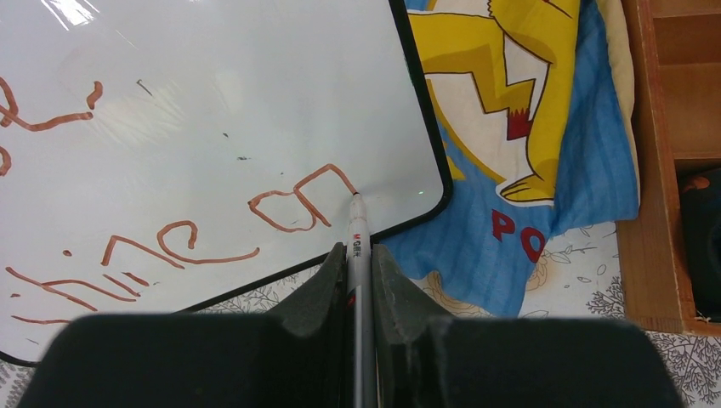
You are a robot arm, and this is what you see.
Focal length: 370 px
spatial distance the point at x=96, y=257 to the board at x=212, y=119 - 4.2 inches
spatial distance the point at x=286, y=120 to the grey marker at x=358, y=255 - 2.9 inches
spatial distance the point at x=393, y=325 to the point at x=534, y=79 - 8.7 inches
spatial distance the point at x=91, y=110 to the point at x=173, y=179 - 1.7 inches
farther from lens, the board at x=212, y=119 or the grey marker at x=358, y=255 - The board
